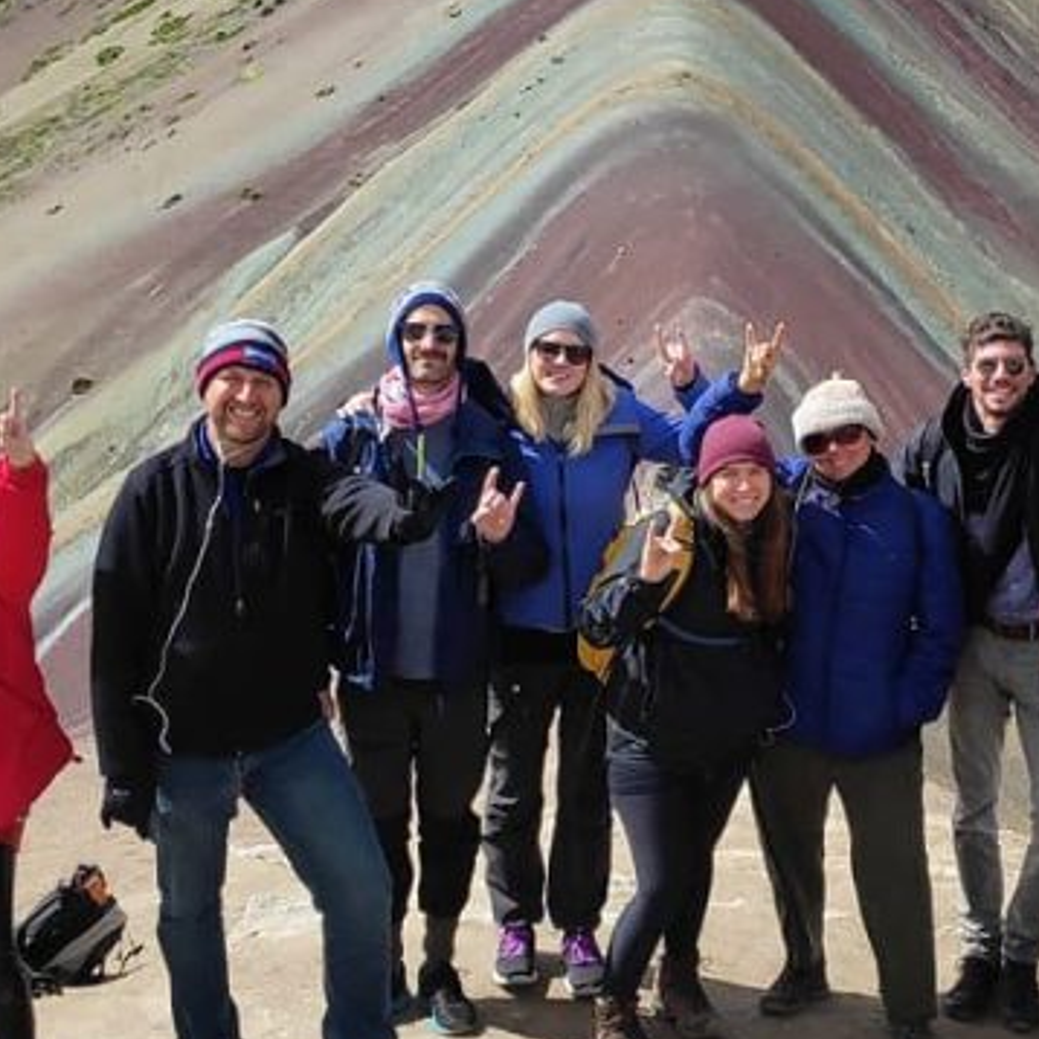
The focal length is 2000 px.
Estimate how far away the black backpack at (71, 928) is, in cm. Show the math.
Opposite edges: (81, 863), (81, 987)
Actual size: about 28.9 cm
Size in the image = 987 - 863 = 124 px
Depth = focal length * actual size / size in the image = 2000 * 28.9 / 124 = 466.1 cm
